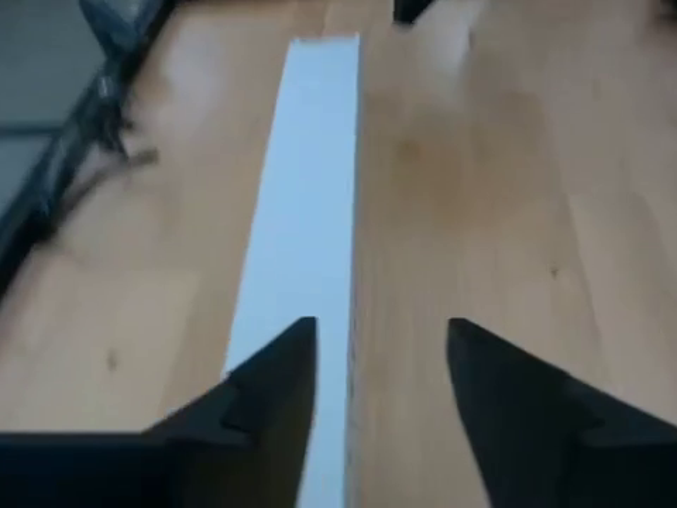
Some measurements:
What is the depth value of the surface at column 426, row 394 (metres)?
roughly 0.213 m
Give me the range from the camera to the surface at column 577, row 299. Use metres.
roughly 0.229 m
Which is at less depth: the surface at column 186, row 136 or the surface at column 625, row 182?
the surface at column 625, row 182
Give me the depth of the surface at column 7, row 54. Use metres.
roughly 2.104 m
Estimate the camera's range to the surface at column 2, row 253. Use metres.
roughly 0.290 m
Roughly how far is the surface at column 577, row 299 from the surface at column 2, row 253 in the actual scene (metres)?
roughly 0.341 m
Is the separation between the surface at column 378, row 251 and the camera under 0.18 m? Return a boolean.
false
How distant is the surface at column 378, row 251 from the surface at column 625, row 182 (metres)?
roughly 0.155 m
